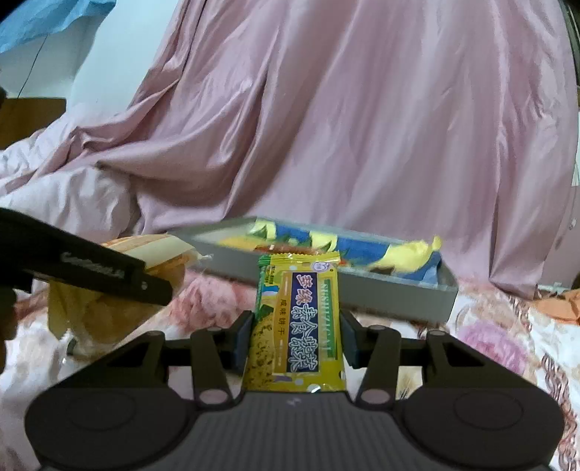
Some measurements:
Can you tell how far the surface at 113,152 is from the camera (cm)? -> 39.5 centimeters.
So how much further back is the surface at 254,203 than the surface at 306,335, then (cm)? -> 49.5 centimeters.
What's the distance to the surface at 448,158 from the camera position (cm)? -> 48.3 centimeters.
